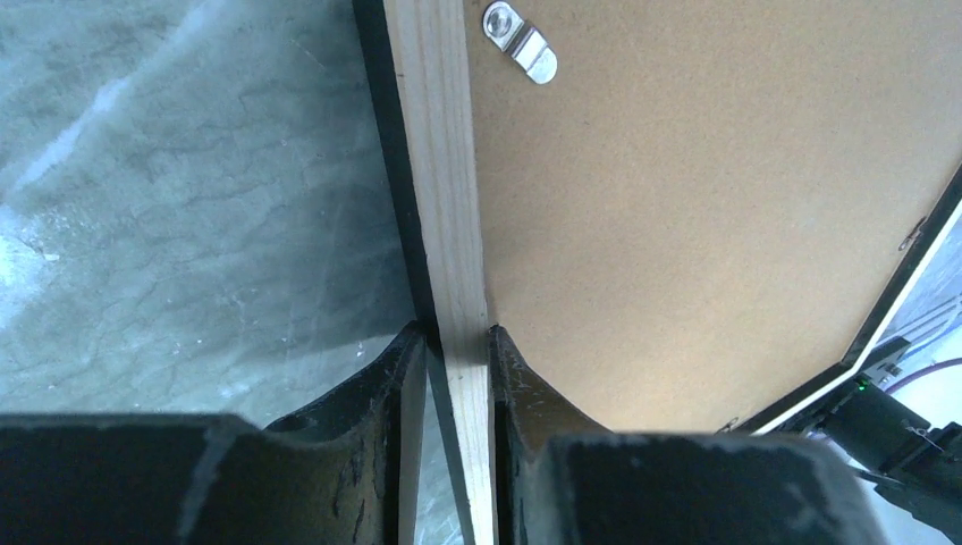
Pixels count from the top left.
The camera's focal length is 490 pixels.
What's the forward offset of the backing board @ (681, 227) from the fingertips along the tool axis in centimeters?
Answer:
5.4cm
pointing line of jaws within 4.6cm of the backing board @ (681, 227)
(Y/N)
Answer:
N
